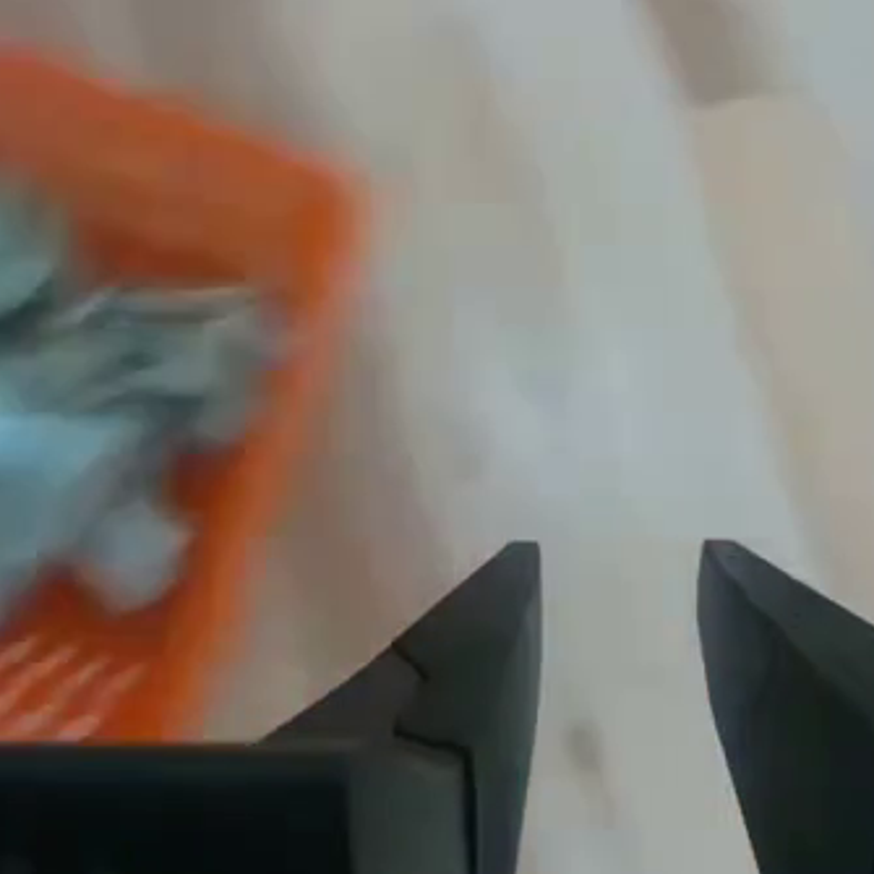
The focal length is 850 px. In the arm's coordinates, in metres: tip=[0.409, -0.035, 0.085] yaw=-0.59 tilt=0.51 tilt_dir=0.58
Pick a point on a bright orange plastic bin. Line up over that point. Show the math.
Bright orange plastic bin: at (238, 225)
Where the gripper would land: (496, 546)
Error right in the image: about -0.057 m
Error up in the image: about 0.062 m
Image right, in the arm's axes = (cos(yaw), sin(yaw)) = (cos(-0.59), sin(-0.59)) = (0.831, -0.556)
Image up, in the arm's axes = (-sin(yaw), cos(yaw)) = (0.556, 0.831)
Move = error right * image right + error up * image up = -0.057 * (0.831, -0.556) + 0.062 * (0.556, 0.831) = (-0.013, 0.083) m
New position = tip + move = (0.409, -0.035) + (-0.013, 0.083) = (0.396, 0.048) m
Length of the move = sqrt((-0.013)^2 + 0.083^2) = 0.084 m
Lined up before moving (within 0.02 m)? 0.084 >= 0.02, so no
